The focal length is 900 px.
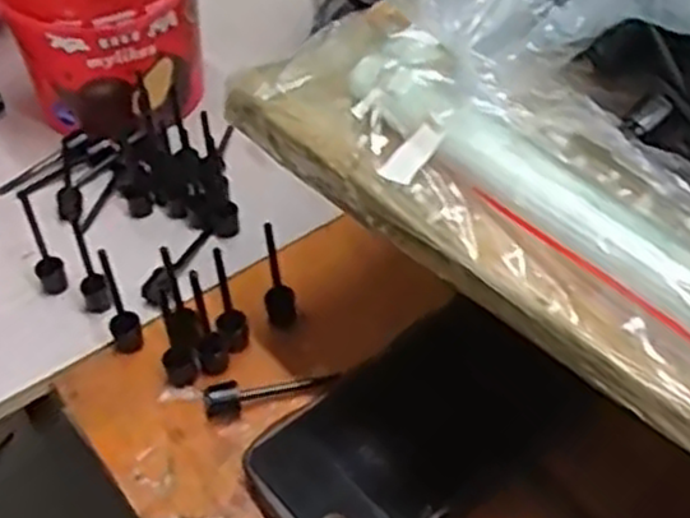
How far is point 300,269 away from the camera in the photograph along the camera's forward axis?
47.1 centimetres

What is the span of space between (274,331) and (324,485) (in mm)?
91

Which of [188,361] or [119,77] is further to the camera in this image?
[119,77]

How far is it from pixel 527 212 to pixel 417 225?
3.8 cm

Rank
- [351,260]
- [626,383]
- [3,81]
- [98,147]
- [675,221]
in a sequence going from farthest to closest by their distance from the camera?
[3,81] → [98,147] → [351,260] → [675,221] → [626,383]

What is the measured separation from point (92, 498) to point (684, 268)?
1.171 meters

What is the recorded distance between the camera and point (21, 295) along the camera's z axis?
0.476 m

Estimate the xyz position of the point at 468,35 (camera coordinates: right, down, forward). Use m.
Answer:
(0.041, -0.074, 0.297)

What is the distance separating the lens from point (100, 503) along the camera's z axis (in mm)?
1286

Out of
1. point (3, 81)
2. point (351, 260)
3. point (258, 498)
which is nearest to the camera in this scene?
point (258, 498)

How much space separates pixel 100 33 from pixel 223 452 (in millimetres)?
247

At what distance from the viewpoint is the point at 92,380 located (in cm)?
43.1

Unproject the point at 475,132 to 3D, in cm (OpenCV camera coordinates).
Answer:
(4.5, -4.4, 31.1)

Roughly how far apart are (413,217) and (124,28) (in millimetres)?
267

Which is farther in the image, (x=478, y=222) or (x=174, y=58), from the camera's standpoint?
(x=174, y=58)

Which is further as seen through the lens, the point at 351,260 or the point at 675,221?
the point at 351,260

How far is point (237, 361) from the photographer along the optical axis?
0.431 m

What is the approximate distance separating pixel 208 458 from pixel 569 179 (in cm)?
20.2

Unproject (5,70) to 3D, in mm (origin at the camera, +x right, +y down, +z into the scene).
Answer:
(-253, -140, 659)

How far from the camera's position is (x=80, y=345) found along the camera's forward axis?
0.446 m

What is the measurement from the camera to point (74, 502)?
50.10 inches

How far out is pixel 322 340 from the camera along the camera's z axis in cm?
44.1

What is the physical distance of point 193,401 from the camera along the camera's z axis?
0.416 metres
